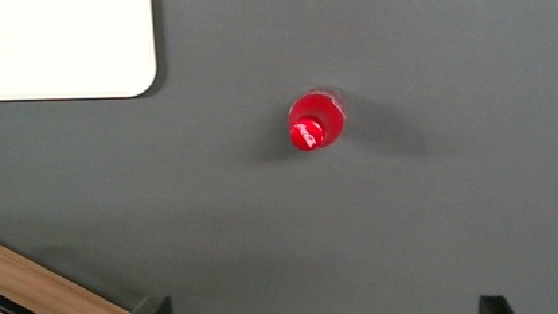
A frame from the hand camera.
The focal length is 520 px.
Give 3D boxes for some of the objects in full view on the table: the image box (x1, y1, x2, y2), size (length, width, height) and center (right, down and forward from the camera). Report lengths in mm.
red bottle: [288, 89, 346, 151]; [46, 43, 176]; [41, -45, 508] mm

